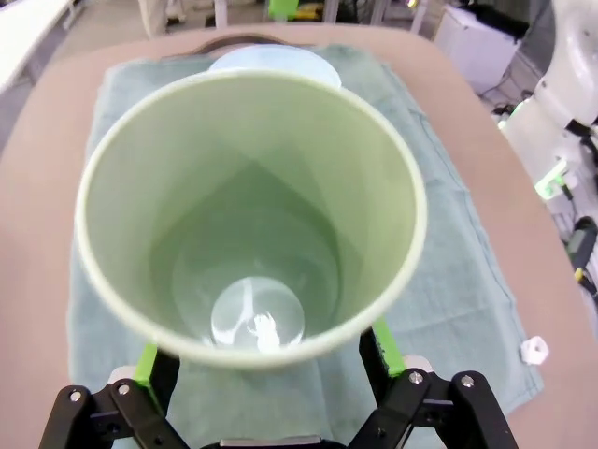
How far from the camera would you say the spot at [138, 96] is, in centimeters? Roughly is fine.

31 centimeters.

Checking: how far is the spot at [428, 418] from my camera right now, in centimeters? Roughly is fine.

9 centimeters.

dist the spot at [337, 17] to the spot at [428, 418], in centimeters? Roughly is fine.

206 centimeters.

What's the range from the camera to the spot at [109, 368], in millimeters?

186 millimeters.

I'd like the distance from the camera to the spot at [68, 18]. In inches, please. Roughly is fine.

84 inches.

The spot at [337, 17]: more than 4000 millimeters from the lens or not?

No.

